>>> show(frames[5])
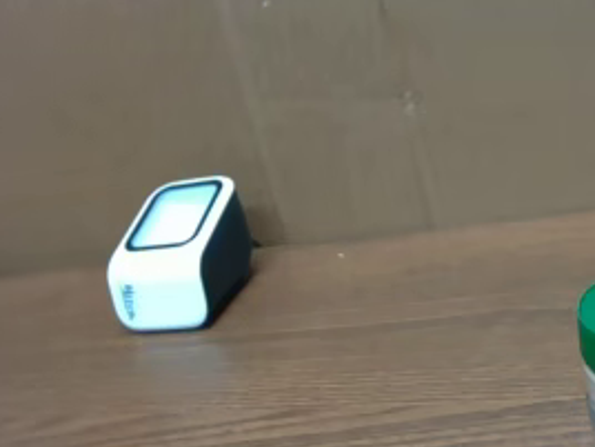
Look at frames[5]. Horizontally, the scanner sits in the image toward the left.
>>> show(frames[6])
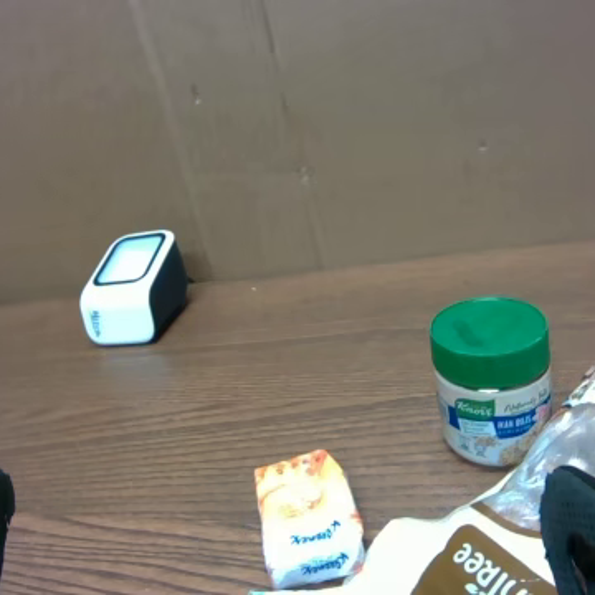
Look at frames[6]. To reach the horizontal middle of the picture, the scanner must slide right.
